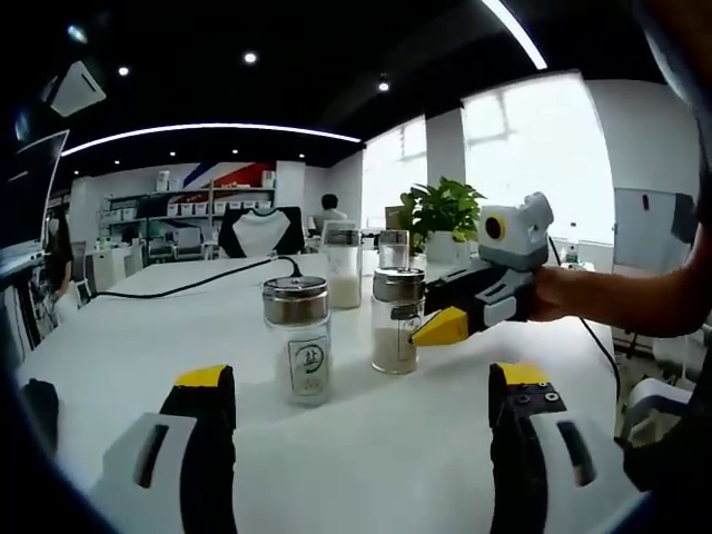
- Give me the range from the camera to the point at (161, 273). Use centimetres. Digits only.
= 58
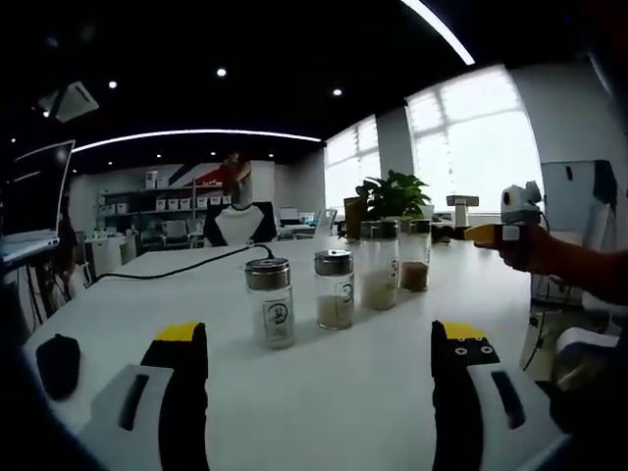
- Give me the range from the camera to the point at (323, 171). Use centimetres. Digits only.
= 451
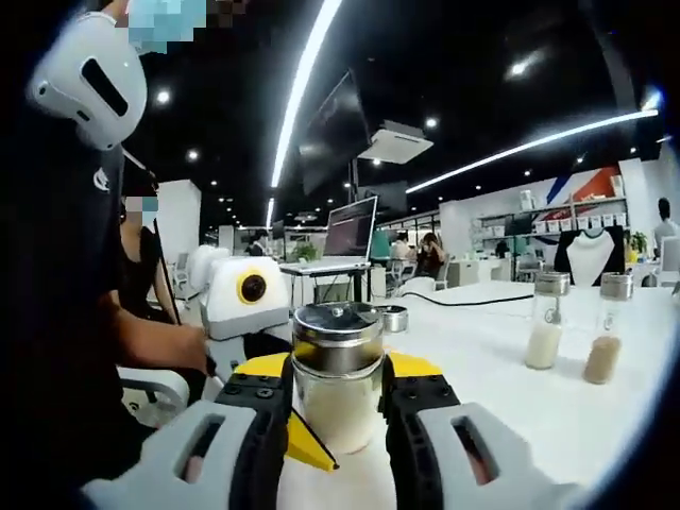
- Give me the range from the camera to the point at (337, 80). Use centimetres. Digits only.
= 206
